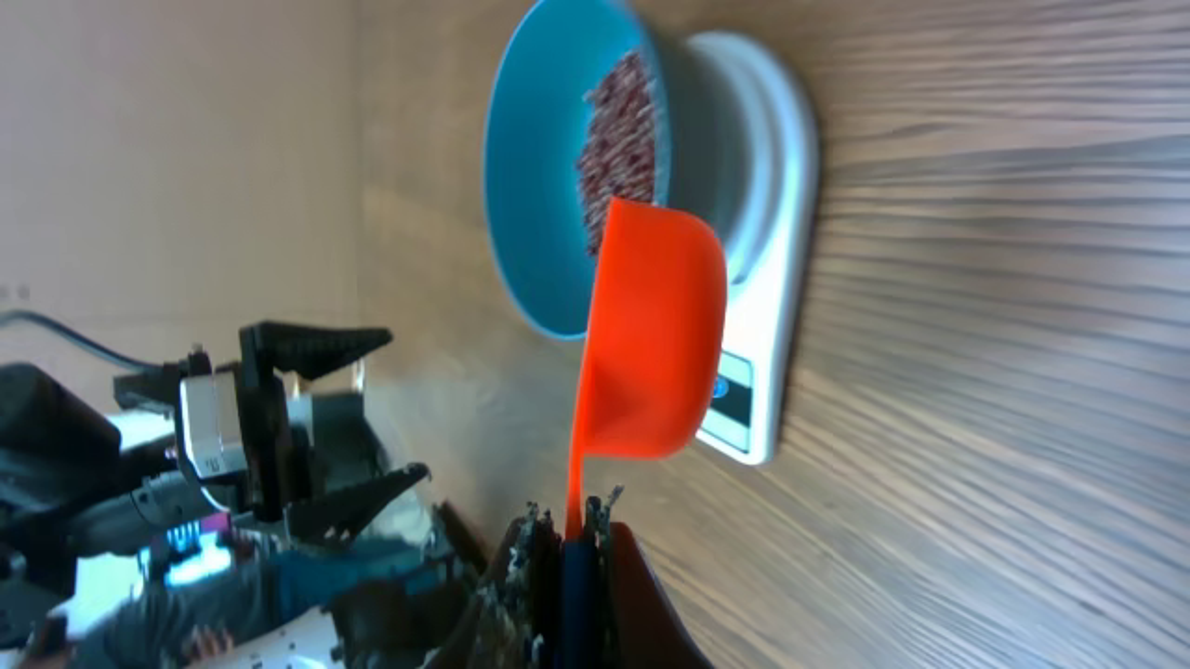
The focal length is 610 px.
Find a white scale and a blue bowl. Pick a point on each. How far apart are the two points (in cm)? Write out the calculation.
White scale: at (766, 235), depth ≈ 28.8 cm
Blue bowl: at (577, 36), depth ≈ 31.7 cm
Gap in the image plane ≈ 14.3 cm
Depth gap = 31.7 - 28.8 = 2.9 cm
Total distance = √(gap in the image plane² + depth gap²) = √(14.3² + 2.9²) = 14.6 cm
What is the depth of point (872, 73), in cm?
26.5
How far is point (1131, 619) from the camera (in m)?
0.207
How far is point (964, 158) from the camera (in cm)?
23.8
